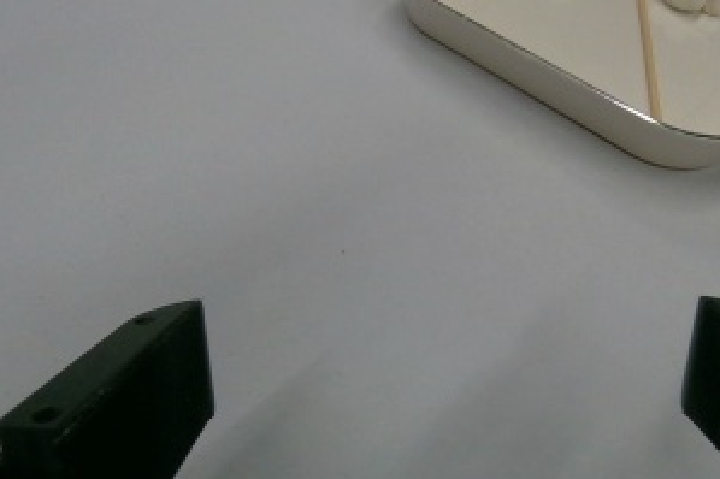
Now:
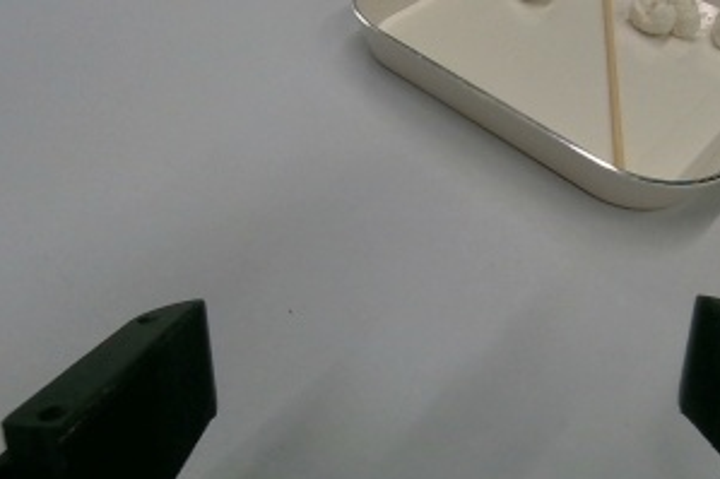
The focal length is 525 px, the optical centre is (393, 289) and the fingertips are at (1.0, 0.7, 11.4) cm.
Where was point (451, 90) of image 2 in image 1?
[495, 51]
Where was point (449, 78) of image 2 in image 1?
[493, 39]
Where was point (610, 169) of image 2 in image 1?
[652, 123]
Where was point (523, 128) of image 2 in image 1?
[566, 86]
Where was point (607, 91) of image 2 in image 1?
[643, 60]
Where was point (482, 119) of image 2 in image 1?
[524, 80]
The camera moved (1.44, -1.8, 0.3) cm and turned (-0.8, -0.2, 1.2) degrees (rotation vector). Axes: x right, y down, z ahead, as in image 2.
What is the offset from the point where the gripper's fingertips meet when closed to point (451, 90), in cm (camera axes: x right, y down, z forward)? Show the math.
In image 1: (495, 51)
Lens distortion: small
Without the rotation = (495, 51) rotated by (0.8, 0.2, -1.2) degrees = (492, 40)
Parallax in y = 40 - 90 = -50 px
Pixels from centre = 40 - 289 = -249 px
Depth = (focal length * move down - pixels from centre * move ahead) / parallax = (525 * (-1.8) - (-249) * 0.3) / (-50) = (-945 - (-74.7)) / (-50) = -870.3 / (-50) = 17.4 cm
Right of the camera = (x - centre x) * depth / focal length = (451 - 393) * 17.4 / 525 = 1.9 cm
Down from the camera = (y - centre y) * depth / focal length = (90 - 289) * 17.4 / 525 = -6.6 cm
Offset = (right, down, depth) - fingertips = (1.9, -6.6, 17.4) - (1.0, 0.7, 11.4) = (0.9, -7.3, 6.0) cm
Between the fingers? no
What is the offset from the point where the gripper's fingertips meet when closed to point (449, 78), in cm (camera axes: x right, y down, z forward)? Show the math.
In image 1: (493, 39)
Lens distortion: small
Without the rotation = (493, 39) rotated by (0.8, 0.2, -1.2) degrees = (490, 28)
Parallax in y = 28 - 78 = -50 px
Pixels from centre = 28 - 289 = -261 px
Depth = (focal length * move down - pixels from centre * move ahead) / parallax = (525 * (-1.8) - (-261) * 0.3) / (-50) = (-945 - (-78.3)) / (-50) = -866.7 / (-50) = 17.3 cm
Right of the camera = (x - centre x) * depth / focal length = (449 - 393) * 17.3 / 525 = 1.8 cm
Down from the camera = (y - centre y) * depth / focal length = (78 - 289) * 17.3 / 525 = -7.0 cm
Offset = (right, down, depth) - fingertips = (1.8, -7.0, 17.3) - (1.0, 0.7, 11.4) = (0.8, -7.7, 5.9) cm
Between the fingers? no
